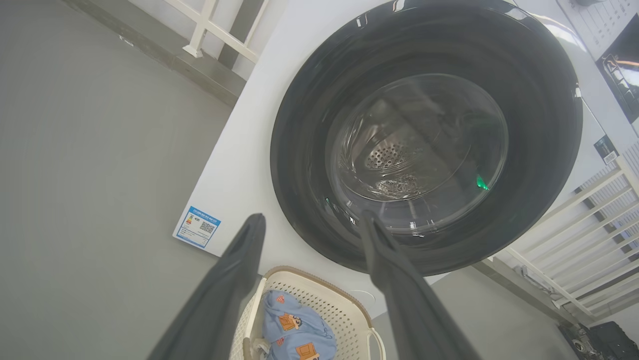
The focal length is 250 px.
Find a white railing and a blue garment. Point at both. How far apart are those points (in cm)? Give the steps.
White railing: at (205, 25), depth ≈ 96.0 cm
Blue garment: at (298, 334), depth ≈ 45.6 cm
Gap in the image plane ≈ 97.6 cm
Depth gap = 96.0 − 45.6 = 50.4 cm
Distance = √(gap in the image plane² + depth gap²) = √(97.6² + 50.4²) = 109.8 cm
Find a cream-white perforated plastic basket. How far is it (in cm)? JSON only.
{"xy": [336, 305], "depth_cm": 55.5}
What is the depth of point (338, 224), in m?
0.453
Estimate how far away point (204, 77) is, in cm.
97.1
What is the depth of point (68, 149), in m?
0.530
